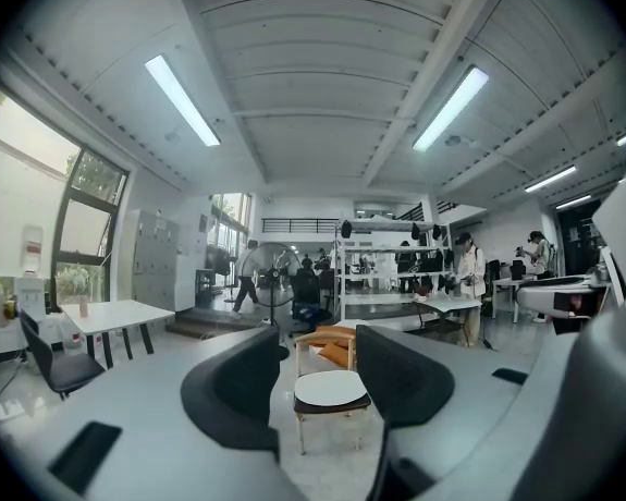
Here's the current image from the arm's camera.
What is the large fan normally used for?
It is used to move air and cool people in a room.
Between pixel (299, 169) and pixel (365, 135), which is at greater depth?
pixel (299, 169)
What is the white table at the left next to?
The white table is next to a dark chair, near the window.
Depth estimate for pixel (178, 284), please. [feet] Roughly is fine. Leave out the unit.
9
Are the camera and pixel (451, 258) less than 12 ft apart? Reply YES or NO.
YES
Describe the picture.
A wide fisheye view shows a bright workshop-like room with tables, chairs, shelves, a large fan and several people in the background, with grey and black gripper parts in the foreground.
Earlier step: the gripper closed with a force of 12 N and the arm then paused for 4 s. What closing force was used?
The gripper closed with a force of 12 N.
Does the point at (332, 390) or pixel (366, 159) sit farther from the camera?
pixel (366, 159)
